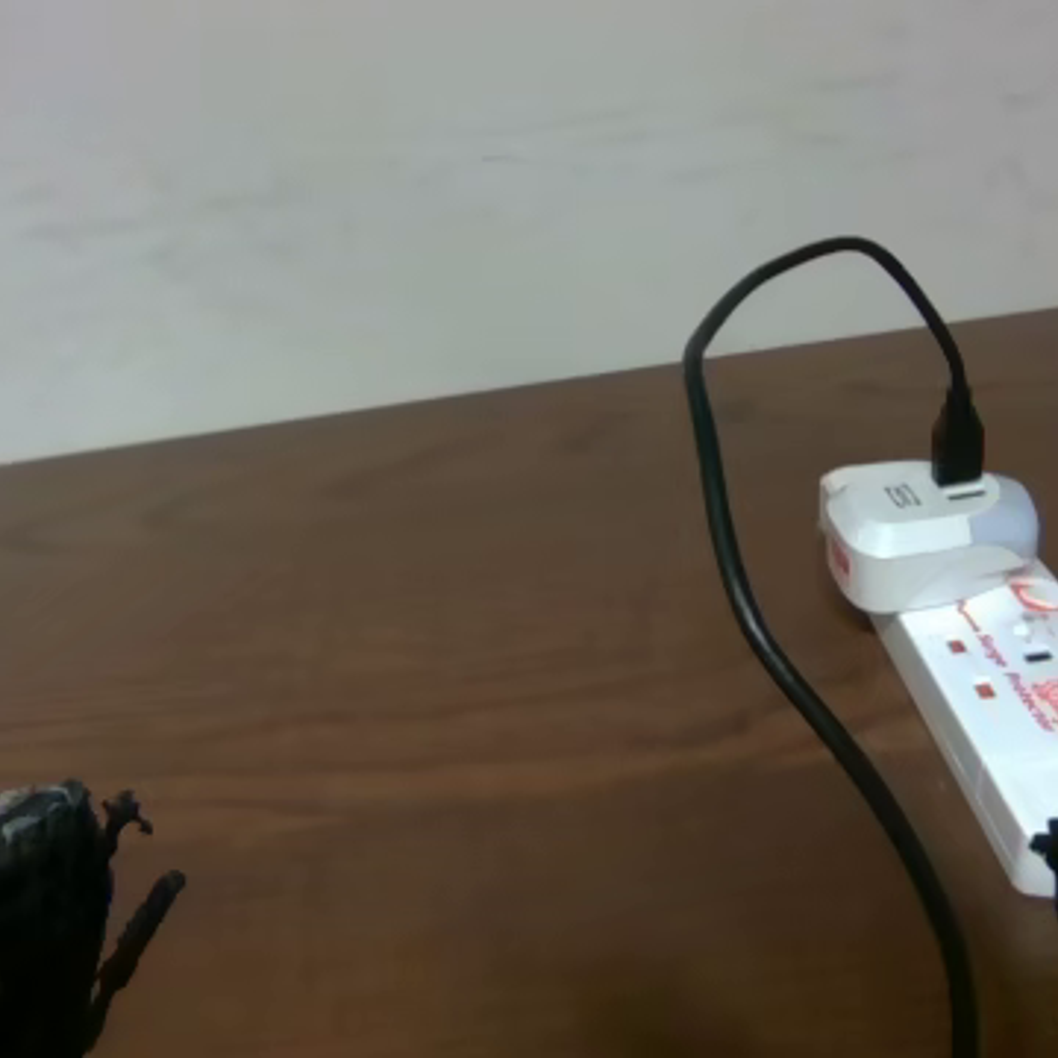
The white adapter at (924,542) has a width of 3 in.
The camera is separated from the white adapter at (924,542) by 13 in.
